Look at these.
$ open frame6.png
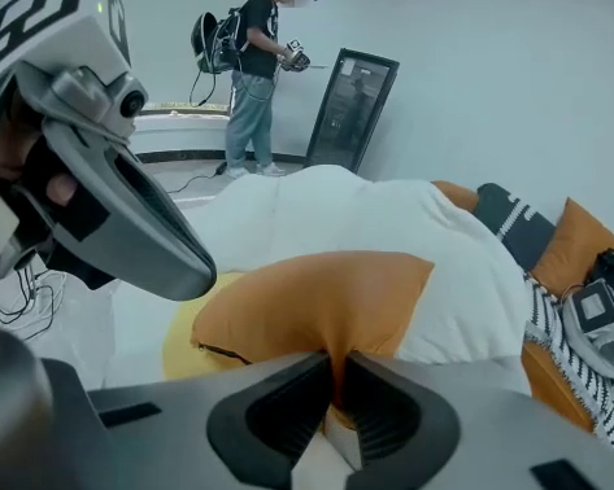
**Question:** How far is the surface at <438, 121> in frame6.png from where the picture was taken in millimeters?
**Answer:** 1081 millimetres

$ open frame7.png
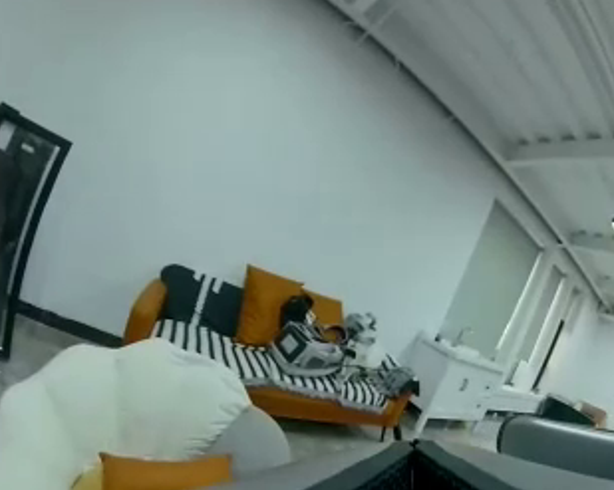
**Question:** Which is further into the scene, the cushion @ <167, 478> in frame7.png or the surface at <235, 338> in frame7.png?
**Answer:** the surface at <235, 338> in frame7.png

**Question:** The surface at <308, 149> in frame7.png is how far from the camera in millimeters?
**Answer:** 2155 millimetres

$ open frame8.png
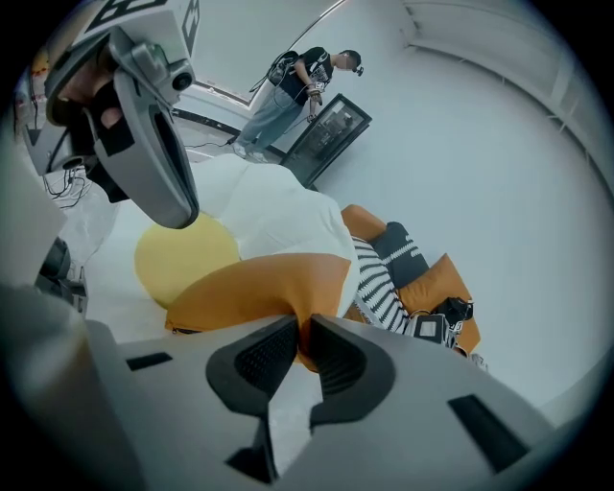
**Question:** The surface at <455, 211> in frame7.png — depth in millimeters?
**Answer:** 2616 millimetres

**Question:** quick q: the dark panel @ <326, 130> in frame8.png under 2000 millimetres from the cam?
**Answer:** yes

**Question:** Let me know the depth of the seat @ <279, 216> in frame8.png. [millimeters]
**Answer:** 476 millimetres

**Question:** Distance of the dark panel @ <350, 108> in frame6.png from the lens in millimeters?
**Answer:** 1079 millimetres

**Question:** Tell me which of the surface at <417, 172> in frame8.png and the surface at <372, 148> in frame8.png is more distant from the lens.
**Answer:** the surface at <372, 148> in frame8.png

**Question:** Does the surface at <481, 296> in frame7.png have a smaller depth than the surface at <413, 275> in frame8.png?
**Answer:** no

